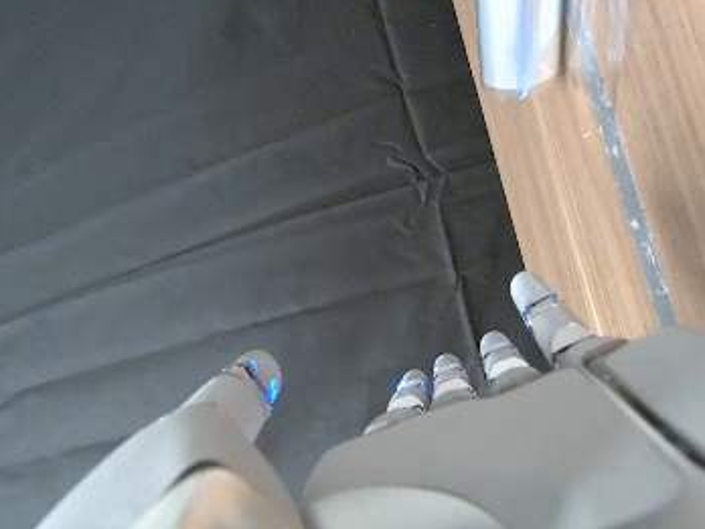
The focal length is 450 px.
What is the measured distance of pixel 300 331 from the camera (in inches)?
21.55

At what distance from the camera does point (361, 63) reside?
1.903ft

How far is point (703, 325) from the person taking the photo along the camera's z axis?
0.193 metres

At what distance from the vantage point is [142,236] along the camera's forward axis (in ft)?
1.946

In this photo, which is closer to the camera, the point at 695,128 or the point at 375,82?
the point at 695,128

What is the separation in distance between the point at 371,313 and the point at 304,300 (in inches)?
3.26

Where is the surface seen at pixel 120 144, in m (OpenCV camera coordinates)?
(-0.300, -0.141, 0.616)

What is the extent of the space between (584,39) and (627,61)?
1.67 inches

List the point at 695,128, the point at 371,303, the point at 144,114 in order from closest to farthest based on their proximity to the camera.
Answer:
the point at 695,128 → the point at 371,303 → the point at 144,114

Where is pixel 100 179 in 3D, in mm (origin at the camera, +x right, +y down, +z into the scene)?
(-327, -100, 615)

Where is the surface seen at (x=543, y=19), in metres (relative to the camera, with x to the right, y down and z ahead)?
(0.108, -0.125, 0.254)

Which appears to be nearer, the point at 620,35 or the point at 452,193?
the point at 620,35

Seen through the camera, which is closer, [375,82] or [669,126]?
[669,126]

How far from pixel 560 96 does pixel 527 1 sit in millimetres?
69

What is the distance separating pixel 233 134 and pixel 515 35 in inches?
16.21

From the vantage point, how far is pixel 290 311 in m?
0.552

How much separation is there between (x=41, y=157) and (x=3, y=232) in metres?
0.105

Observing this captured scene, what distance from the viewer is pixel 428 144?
1.831ft

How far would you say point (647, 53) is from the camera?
191mm

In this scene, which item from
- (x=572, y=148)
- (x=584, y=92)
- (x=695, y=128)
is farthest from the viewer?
(x=572, y=148)

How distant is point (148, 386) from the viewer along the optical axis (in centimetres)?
56.7

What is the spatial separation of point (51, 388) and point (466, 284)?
0.536m

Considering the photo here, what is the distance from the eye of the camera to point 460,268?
53.5cm
